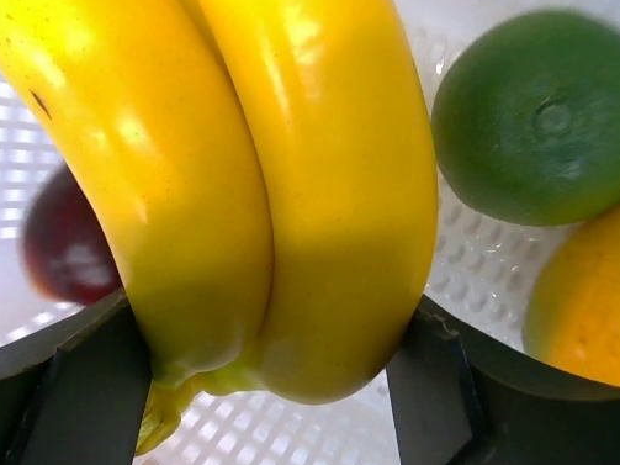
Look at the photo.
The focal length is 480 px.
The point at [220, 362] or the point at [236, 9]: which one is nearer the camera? point at [236, 9]
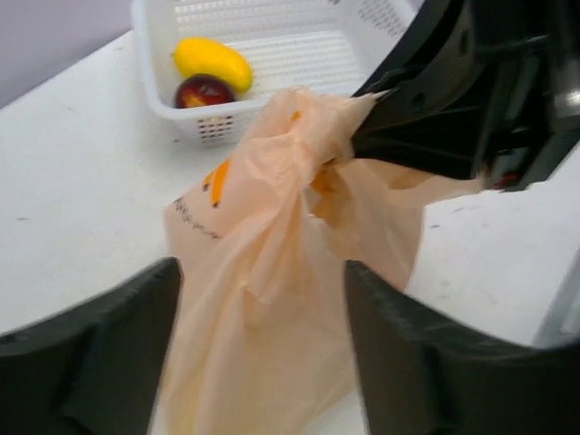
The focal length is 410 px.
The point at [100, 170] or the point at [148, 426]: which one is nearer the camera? point at [148, 426]
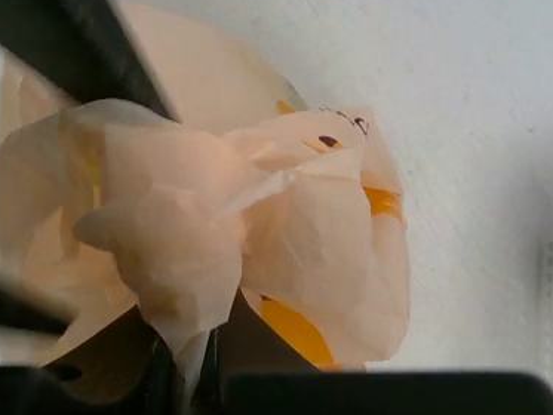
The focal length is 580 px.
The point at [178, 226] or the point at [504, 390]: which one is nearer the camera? point at [504, 390]
